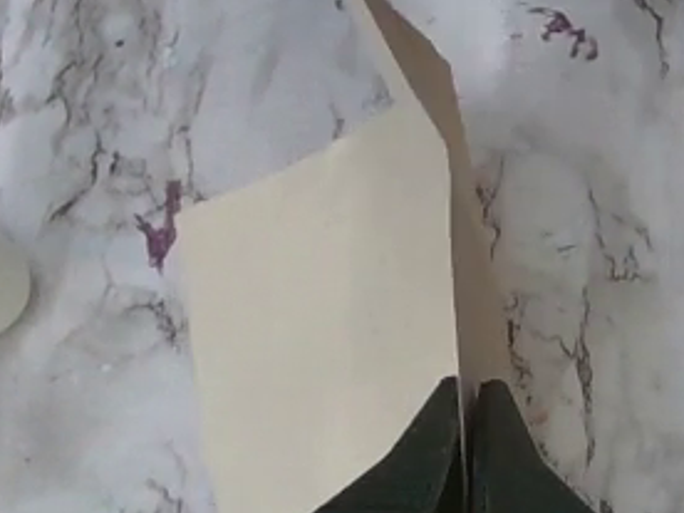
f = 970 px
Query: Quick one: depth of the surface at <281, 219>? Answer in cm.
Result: approximately 29 cm
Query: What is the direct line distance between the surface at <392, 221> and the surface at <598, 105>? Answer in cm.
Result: approximately 7 cm
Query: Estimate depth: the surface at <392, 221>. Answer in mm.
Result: approximately 263 mm
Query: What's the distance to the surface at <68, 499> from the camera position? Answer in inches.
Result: approximately 12 in
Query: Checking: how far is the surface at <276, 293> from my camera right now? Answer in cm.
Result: approximately 28 cm
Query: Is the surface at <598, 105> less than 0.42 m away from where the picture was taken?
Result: yep
